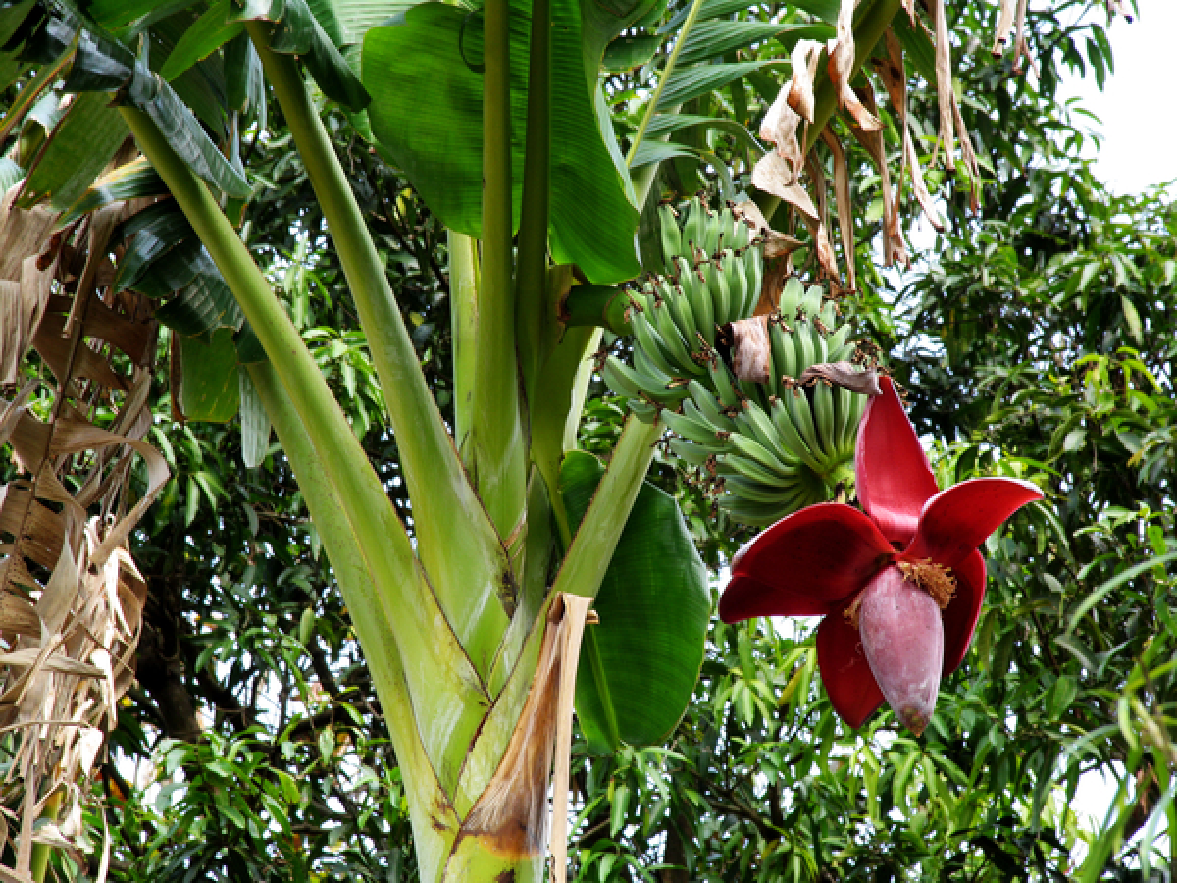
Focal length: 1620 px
The brown dried leaf at (x=530, y=748) is at a depth of 2.28 m.
The camera is separated from the surface at (x=177, y=169) by 2.63 m.
The estimated depth of the surface at (x=512, y=212) from the camera is 2.70 m.
From the lens, the surface at (x=452, y=754) is about 2.43 m away.
The distance separating the surface at (x=475, y=420) and the brown dried leaf at (x=530, y=748) is roughly 0.60 m.
The distance from the camera to the surface at (x=475, y=420) is 2.65 m.
